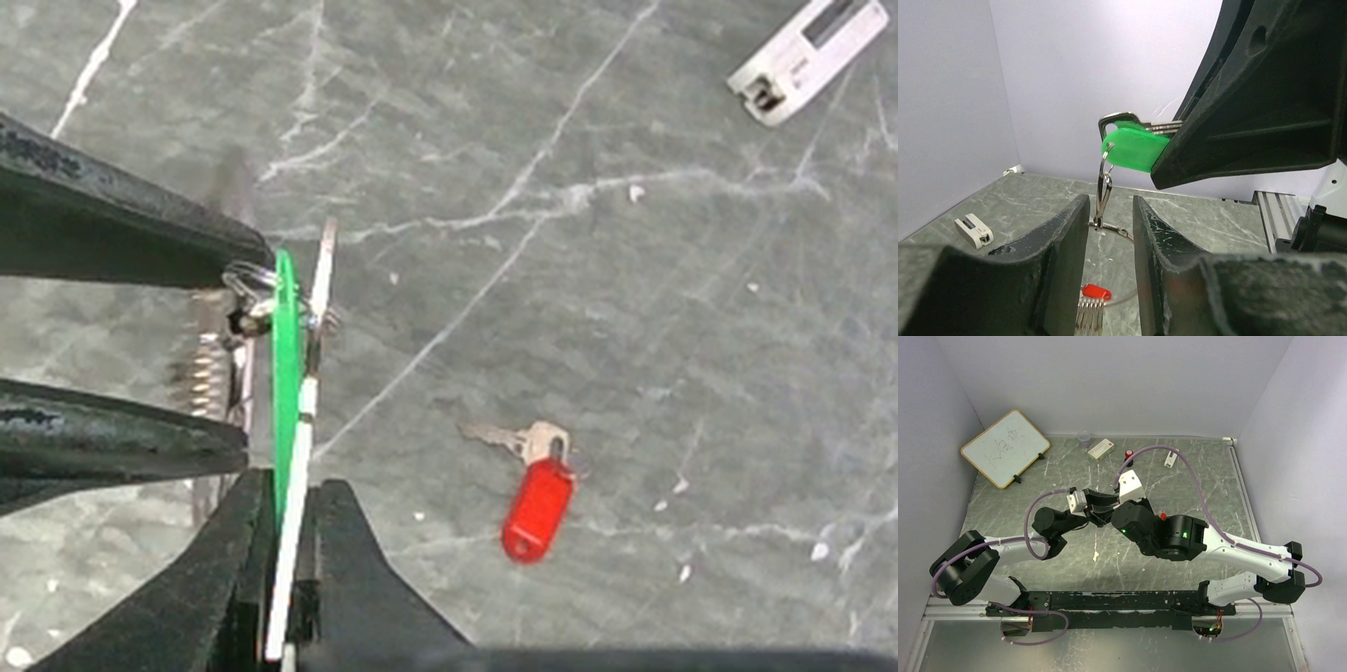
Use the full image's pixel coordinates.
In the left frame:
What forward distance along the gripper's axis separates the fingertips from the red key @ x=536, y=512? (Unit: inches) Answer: Approx. 7 in.
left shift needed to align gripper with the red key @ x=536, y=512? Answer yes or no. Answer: No.
